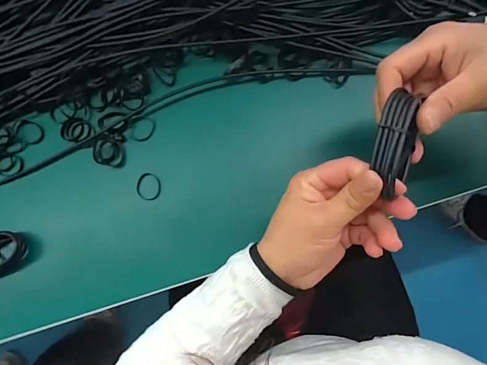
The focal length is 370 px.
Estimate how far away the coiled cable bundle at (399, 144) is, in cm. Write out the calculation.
Edges: (406, 90), (382, 200)
Physical size ≈ 7.7 cm
Size in the image = √((406 - 382)² + (200 - 90)²) = 113 px
Depth = focal length × physical size / size in the image = 370 × 7.7 / 113 = 25.2 cm
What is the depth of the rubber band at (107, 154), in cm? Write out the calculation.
Edges: (92, 152), (126, 152)
Physical size ≈ 3.6 cm
Size in the image = 126 - 92 = 34 px
Depth = focal length × physical size / size in the image = 370 × 3.6 / 34 = 39.2 cm
